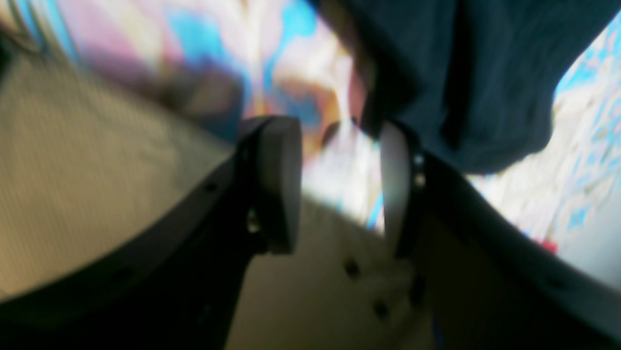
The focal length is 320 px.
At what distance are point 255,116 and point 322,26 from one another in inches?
1.60

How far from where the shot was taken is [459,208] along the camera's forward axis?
2.89 inches

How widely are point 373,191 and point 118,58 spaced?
11.6 cm

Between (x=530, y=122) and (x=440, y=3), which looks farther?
(x=530, y=122)

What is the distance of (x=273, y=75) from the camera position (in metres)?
0.116

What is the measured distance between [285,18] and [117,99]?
58 mm

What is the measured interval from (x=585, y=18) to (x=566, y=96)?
1.77 inches

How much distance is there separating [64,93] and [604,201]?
1.331 ft

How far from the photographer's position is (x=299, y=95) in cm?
12.2

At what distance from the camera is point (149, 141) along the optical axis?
109mm

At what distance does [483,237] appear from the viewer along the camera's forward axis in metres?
0.065

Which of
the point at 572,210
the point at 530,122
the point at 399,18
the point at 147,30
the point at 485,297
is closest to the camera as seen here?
the point at 485,297

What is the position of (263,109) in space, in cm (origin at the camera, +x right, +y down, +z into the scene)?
(-1.7, -2.5, 12.0)

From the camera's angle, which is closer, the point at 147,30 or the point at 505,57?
the point at 147,30

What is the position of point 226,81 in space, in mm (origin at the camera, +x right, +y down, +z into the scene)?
(-28, -32, 110)

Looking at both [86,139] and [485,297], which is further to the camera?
[86,139]

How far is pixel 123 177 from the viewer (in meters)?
0.111

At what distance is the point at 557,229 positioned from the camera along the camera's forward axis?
269 mm

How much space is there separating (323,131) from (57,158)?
88 mm

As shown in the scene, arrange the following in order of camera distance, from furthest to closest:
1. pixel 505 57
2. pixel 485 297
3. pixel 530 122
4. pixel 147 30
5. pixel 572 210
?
pixel 572 210 > pixel 530 122 > pixel 505 57 > pixel 147 30 > pixel 485 297

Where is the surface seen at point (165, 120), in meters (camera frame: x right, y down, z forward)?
(-0.047, -0.018, 0.108)

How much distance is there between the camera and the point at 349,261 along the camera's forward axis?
6.93 inches

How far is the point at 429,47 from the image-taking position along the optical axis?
12.7 cm
